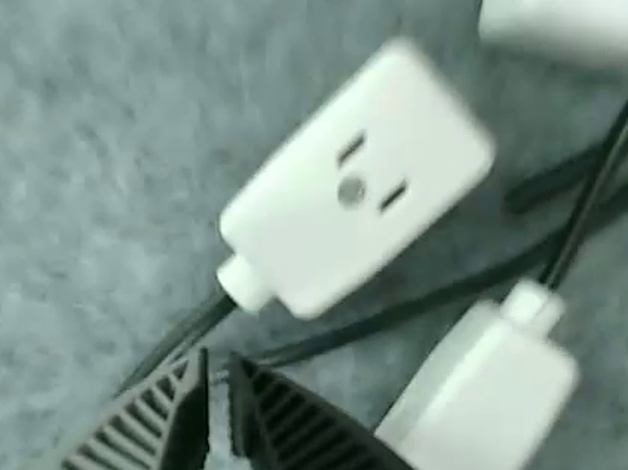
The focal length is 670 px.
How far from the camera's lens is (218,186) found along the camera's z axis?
0.147 meters

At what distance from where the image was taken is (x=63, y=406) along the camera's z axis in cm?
15.4

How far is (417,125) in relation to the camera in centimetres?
12.7

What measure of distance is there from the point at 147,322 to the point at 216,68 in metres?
0.059

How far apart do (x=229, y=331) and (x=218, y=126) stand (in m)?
0.047

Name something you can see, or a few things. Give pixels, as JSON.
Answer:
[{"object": "black cord", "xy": [167, 349]}]

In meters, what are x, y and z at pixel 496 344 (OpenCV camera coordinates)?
(0.036, 0.022, 0.135)

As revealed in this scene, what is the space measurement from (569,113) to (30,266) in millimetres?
124

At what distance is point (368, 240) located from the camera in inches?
5.22

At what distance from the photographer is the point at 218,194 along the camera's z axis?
14.8cm

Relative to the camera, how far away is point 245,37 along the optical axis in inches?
5.55

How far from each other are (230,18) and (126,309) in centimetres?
6.8

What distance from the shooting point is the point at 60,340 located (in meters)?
0.152

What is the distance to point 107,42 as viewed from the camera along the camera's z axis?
0.460ft

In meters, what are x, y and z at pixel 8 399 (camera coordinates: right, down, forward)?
(-0.072, 0.039, 0.154)
